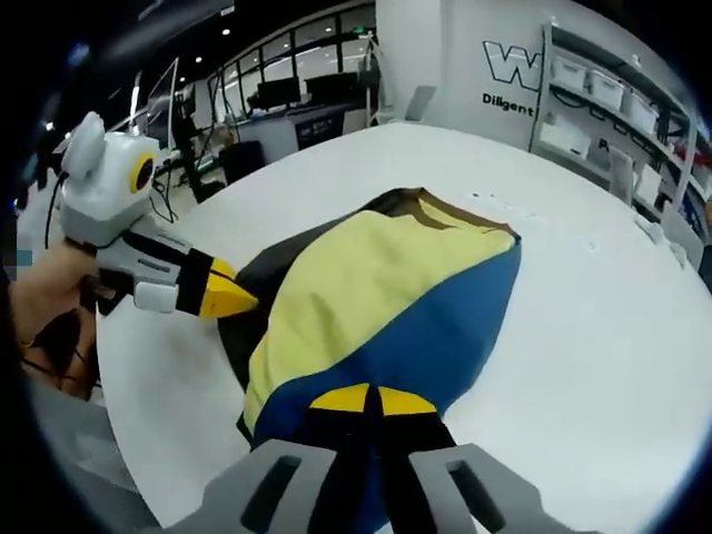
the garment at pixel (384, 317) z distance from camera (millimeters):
143
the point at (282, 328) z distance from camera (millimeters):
137
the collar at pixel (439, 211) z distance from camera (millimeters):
292
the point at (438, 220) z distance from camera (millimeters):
280
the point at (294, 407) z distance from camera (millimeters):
102
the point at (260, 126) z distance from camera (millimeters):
1699
